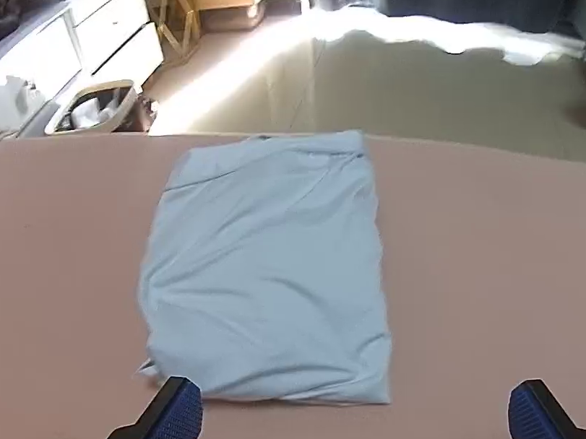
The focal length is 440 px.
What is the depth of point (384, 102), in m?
1.326
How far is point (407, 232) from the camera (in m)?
0.375
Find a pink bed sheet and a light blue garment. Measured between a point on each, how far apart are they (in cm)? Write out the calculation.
Pink bed sheet: at (576, 272), depth ≈ 35.2 cm
Light blue garment: at (266, 272), depth ≈ 29.3 cm
Gap across the image ≈ 25.3 cm
Depth gap = 35.2 − 29.3 = 5.9 cm
Straight-line distance = √(gap across the image² + depth gap²) = √(25.3² + 5.9²) = 26.0 cm
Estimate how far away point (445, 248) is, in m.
0.365
